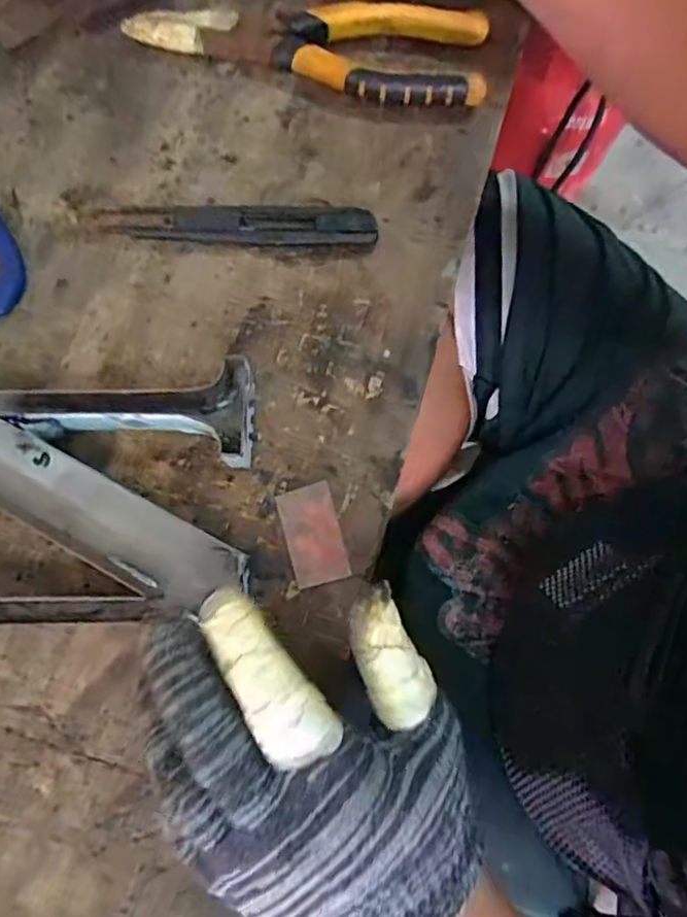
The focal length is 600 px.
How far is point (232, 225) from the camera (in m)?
0.300
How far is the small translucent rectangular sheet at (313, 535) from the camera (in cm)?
27.9
